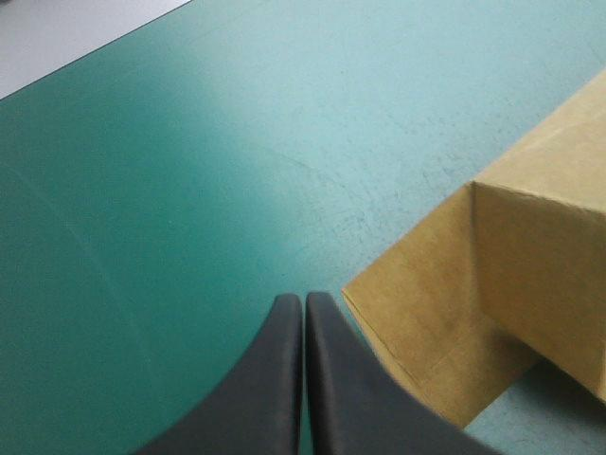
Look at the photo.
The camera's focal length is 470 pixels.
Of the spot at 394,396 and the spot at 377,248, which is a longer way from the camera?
The spot at 377,248.

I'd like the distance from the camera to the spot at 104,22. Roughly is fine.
Approximately 56 cm.

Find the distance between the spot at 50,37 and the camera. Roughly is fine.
Approximately 56 cm.

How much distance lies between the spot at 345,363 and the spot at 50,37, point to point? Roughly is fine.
Approximately 61 cm.

